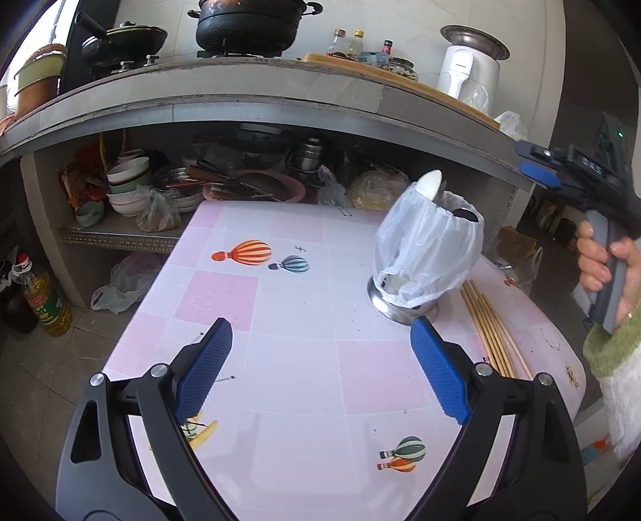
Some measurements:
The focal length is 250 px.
Where along the depth axis is the point at (219, 436), counting from the camera?
A: 158 mm B: 407 mm C: 254 mm D: 653 mm
A: 158 mm
Between the point at (259, 421) and the point at (515, 131), what's closest to the camera?
A: the point at (515, 131) B: the point at (259, 421)
B: the point at (259, 421)
In this photo, does the point at (408, 455) lie less than 78 mm from the point the shot was taken from?
A: No B: Yes
A: No
Of the point at (351, 83) and the point at (332, 165), which is a longer way from the camera?
A: the point at (351, 83) B: the point at (332, 165)
B: the point at (332, 165)
The point at (383, 434) from the point at (351, 83), distance?
A: 838 mm B: 2591 mm C: 477 mm D: 1473 mm
C: 477 mm
What's the depth to the point at (383, 434)?
A: 189 mm B: 73 mm C: 304 mm D: 118 mm
A: 189 mm
Q: distance between the point at (408, 455) and the point at (259, 421)?
A: 261 mm B: 826 mm C: 464 mm D: 147 mm
D: 147 mm
How far from the point at (515, 131) is the point at (332, 165)?
A: 197 mm B: 356 mm C: 1160 mm D: 642 mm
D: 642 mm
